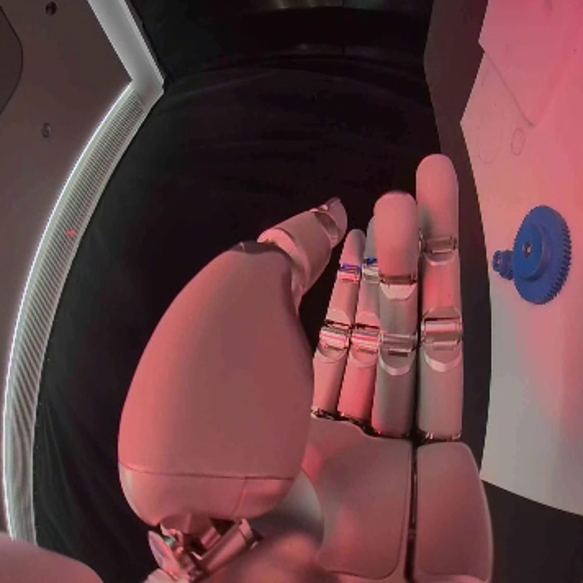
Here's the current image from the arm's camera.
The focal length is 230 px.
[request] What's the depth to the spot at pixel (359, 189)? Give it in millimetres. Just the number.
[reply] 686
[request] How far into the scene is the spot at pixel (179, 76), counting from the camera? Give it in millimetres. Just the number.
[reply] 1160
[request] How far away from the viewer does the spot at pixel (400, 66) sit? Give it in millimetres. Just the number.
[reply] 875
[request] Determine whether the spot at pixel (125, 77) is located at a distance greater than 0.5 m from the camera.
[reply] yes
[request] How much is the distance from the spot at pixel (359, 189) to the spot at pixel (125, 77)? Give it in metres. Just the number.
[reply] 1.487
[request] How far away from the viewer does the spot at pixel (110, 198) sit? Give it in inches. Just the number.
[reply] 35.3
